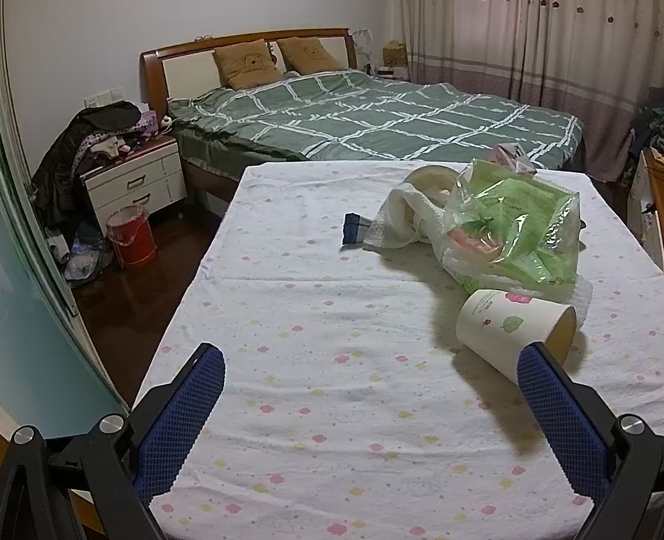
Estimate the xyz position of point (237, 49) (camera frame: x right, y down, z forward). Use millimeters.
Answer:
(-687, -1495, 2085)

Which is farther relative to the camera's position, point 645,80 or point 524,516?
point 645,80

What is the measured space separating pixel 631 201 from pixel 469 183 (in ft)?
6.789

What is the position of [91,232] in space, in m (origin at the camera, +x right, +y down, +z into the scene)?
(-1.348, -0.185, 1.673)

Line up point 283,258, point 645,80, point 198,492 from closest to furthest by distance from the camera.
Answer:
point 198,492 → point 283,258 → point 645,80

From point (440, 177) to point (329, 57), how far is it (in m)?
2.682

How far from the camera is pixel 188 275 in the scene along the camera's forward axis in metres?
1.677

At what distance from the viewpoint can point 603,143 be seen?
2.265 m

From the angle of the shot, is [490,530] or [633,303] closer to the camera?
[490,530]

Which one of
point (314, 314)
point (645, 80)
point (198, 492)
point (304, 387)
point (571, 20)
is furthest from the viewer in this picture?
point (571, 20)

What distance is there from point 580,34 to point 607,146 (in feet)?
3.332

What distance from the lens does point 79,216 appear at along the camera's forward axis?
1.624 metres

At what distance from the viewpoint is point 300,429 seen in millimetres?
259

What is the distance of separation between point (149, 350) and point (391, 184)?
3.993 feet

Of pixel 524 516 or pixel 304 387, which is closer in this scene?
pixel 524 516

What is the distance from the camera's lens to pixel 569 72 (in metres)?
2.209

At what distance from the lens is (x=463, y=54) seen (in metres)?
2.785

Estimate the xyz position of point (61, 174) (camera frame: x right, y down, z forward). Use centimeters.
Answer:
(-148.4, -48.0, 148.8)

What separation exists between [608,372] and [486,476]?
167 mm

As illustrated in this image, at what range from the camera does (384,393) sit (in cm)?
28.0

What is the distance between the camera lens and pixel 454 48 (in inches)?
110.45

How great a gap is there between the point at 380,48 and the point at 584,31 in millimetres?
2105

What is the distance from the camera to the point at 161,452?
73mm
